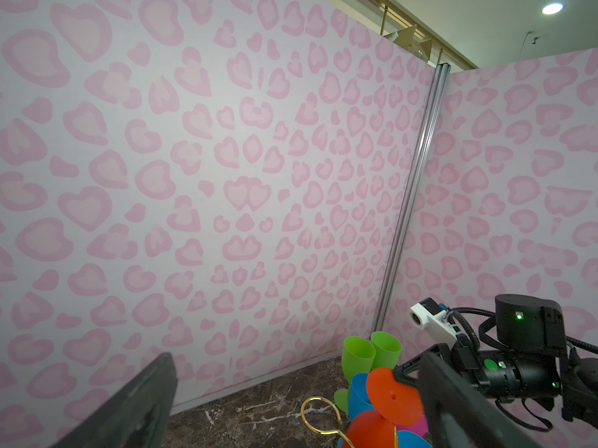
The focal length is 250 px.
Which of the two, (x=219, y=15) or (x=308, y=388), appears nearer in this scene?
(x=219, y=15)

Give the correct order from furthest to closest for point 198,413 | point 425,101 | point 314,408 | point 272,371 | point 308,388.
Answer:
point 425,101 > point 272,371 > point 308,388 > point 314,408 > point 198,413

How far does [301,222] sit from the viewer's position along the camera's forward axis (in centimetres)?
70.8

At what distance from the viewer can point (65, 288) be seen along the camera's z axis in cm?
44.7

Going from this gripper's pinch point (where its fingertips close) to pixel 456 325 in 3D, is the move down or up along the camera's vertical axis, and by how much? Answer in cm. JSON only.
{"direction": "down", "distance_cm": 10.0}

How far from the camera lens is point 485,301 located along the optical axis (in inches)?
29.26

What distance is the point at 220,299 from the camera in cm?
62.5

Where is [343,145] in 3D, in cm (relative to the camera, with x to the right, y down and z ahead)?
(12.5, -21.1, 72.1)

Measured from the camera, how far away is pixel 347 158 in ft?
2.43

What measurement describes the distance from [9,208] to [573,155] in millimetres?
1134

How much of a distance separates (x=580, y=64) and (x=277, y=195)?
2.515 ft

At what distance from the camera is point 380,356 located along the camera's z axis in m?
0.68

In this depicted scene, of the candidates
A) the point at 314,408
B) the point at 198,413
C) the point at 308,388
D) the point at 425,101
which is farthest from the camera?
the point at 425,101

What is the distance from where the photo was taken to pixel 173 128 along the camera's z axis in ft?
1.59

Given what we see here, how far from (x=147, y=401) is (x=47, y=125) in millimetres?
508

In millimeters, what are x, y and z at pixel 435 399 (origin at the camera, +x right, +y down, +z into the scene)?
(45, 54, 84)

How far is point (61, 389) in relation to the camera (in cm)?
47.9

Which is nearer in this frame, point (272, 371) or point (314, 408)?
point (314, 408)

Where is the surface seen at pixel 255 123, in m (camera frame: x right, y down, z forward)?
(-0.101, -0.214, 0.572)

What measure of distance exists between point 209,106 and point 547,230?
2.792ft

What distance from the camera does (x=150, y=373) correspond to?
0.08 meters

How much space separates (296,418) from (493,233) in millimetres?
717

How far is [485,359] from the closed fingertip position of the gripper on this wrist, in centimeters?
38.7

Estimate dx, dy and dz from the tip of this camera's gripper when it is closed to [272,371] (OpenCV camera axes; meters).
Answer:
(-0.080, 0.379, 0.685)

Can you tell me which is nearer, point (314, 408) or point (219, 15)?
point (219, 15)

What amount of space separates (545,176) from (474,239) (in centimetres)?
21.9

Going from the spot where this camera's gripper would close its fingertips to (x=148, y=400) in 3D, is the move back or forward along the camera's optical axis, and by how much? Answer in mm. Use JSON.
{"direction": "back", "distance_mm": 17}
